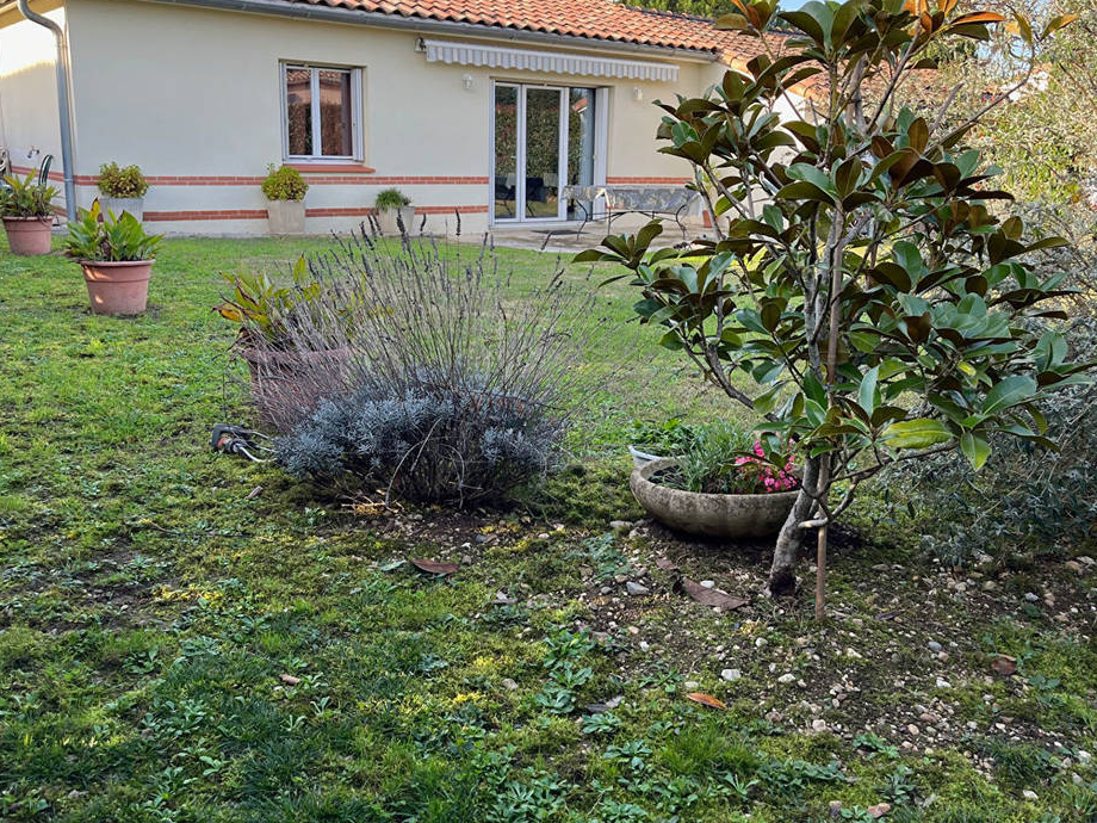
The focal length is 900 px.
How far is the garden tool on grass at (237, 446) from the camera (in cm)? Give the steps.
Edges: (210, 434), (272, 451)
Physical size ≈ 31.7 cm
Size in the image = √((272 - 210)² + (451 - 434)²) = 64 px
Depth = focal length · physical size / size in the image = 900 · 31.7 / 64 = 445.8 cm
